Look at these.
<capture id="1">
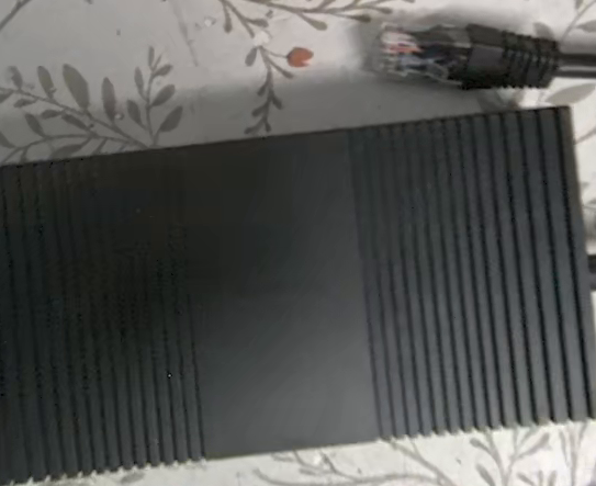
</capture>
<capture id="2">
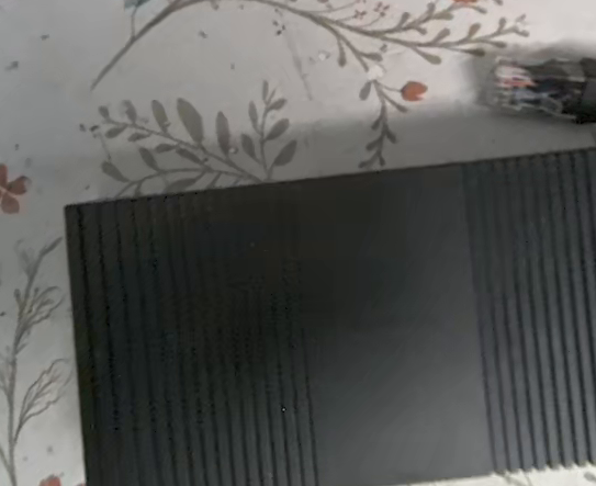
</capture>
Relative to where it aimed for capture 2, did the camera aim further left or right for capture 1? right
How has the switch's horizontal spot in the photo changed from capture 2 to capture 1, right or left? left
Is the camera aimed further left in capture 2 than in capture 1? yes
